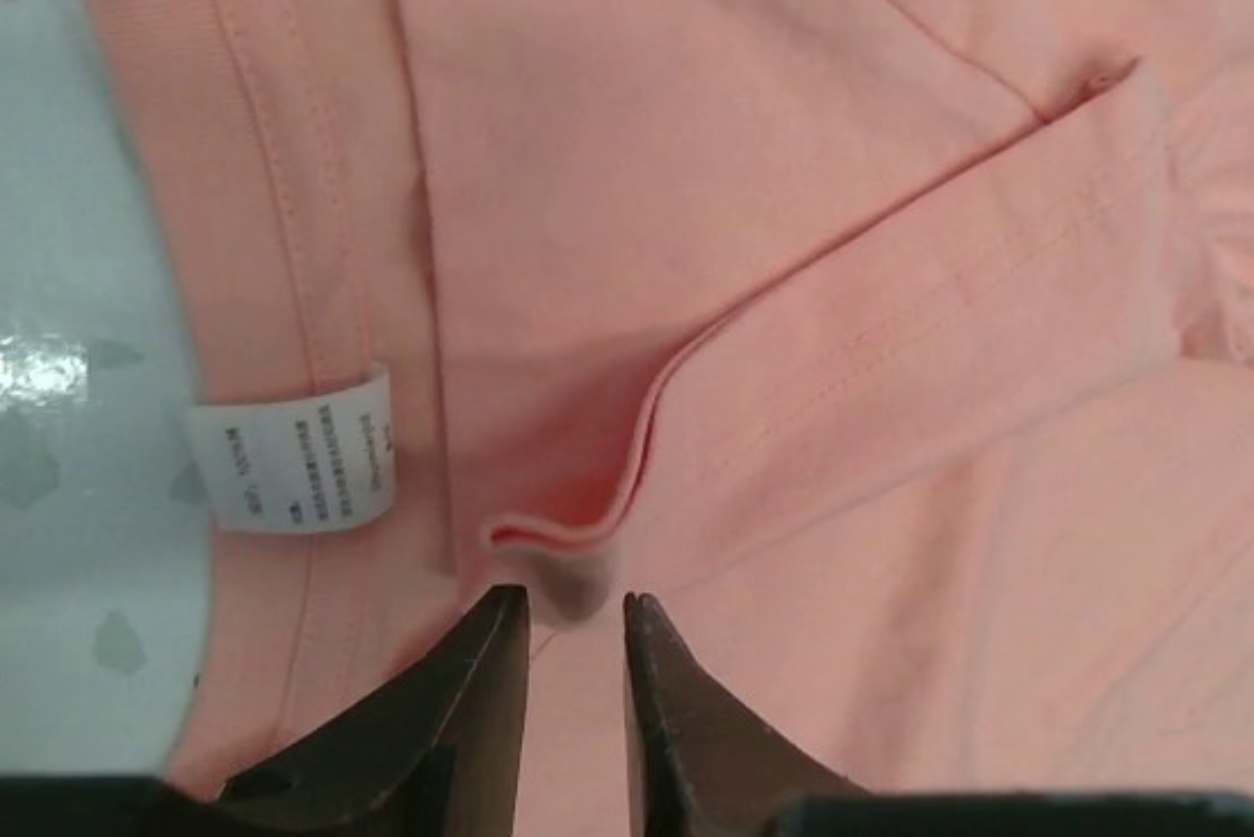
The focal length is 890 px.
Cropping away the half of the image without the part of the pink cloth @ x=869, y=293, which half would be kept, right or left? Right
A hand reaching in from which edge of the photo is less likely to knock the pink cloth @ x=869, y=293, right or left? Left
